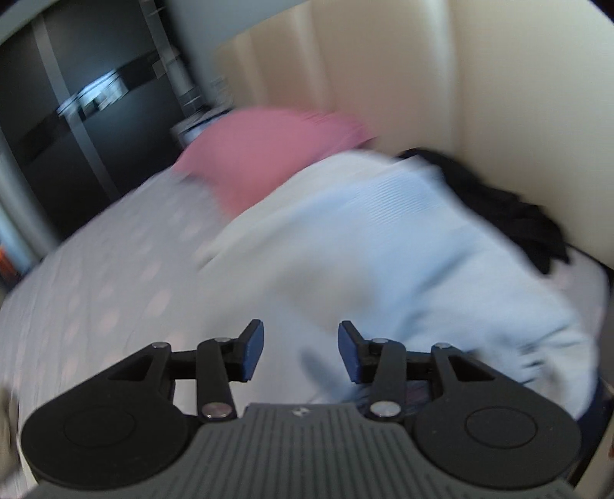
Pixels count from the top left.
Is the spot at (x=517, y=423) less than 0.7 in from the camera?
No
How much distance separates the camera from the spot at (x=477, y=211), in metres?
0.55
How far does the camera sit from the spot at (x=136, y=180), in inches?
82
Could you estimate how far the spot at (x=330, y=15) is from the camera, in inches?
23
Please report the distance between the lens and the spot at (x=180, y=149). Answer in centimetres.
218
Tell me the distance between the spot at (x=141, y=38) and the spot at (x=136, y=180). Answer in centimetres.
125
